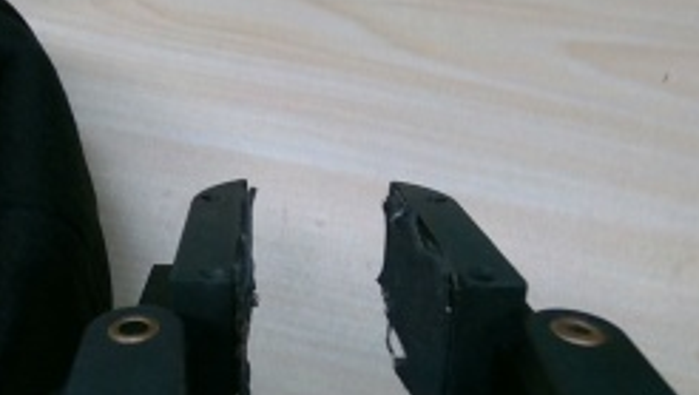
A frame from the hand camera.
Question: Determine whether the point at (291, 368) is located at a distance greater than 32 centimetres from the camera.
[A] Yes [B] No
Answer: [B]

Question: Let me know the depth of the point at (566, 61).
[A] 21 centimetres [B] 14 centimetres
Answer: [A]

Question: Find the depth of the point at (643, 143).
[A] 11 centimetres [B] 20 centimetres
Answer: [B]

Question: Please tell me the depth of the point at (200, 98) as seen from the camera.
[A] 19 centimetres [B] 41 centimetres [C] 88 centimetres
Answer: [A]

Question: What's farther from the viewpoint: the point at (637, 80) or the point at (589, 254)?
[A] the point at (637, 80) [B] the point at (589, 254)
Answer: [A]

